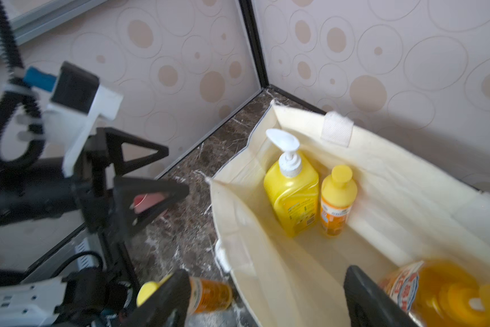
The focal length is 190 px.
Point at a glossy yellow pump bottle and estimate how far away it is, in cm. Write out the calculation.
Location: (291, 180)
Edges: (263, 183), (318, 183)
Apparent size = 318 - 263 = 55 px
Actual size: about 9.4 cm
Depth = focal length * actual size / apparent size = 190 * 9.4 / 55 = 32.5 cm
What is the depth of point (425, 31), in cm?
35.5
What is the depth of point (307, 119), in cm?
25.9
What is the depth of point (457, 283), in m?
0.20
